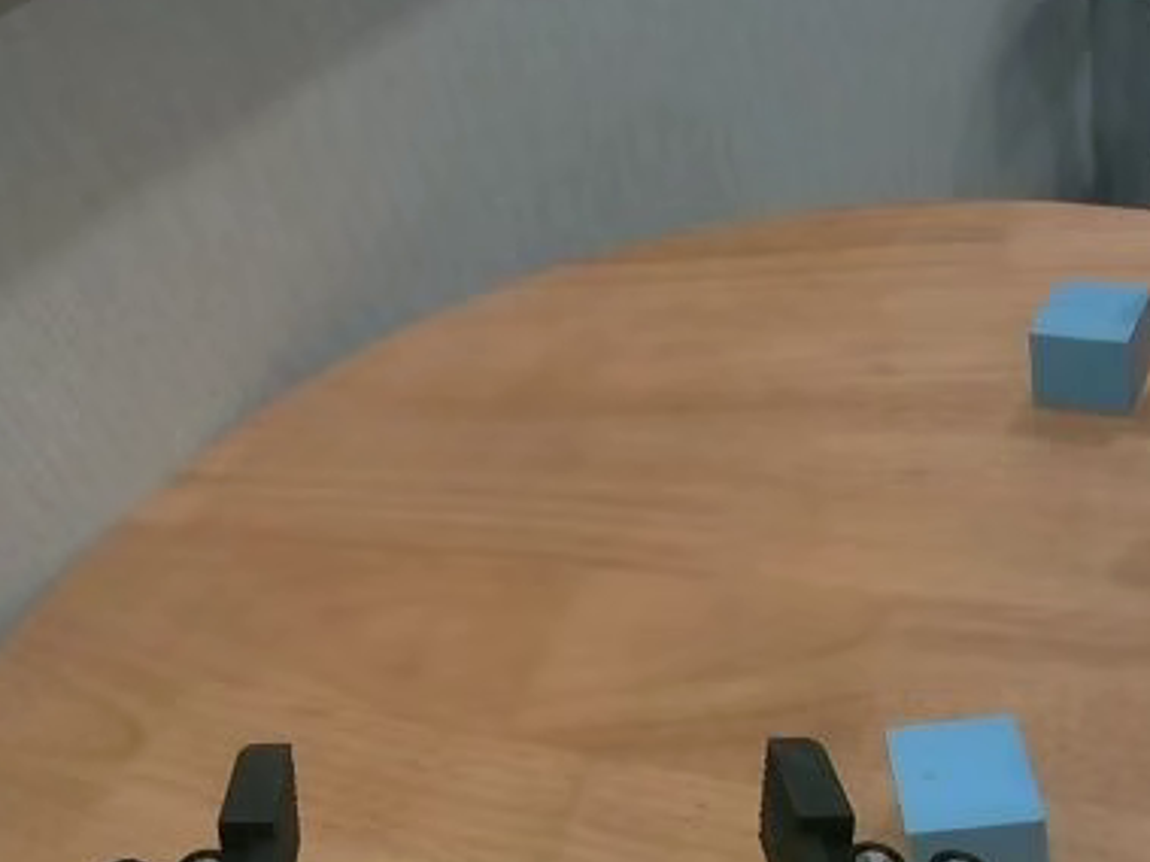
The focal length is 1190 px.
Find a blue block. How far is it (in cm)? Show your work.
Position in the image: (963, 772)
Edge pixels: (903, 818), (1041, 801)
Apparent size = √((1041 − 903)² + (818 − 801)²) = 139 px
Physical size ≈ 3.0 cm
Depth = focal length × physical size ÷ apparent size = 1190 × 3.0 ÷ 139 = 25.7 cm
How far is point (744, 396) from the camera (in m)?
0.46
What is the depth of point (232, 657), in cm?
44.8
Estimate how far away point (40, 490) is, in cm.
52.2
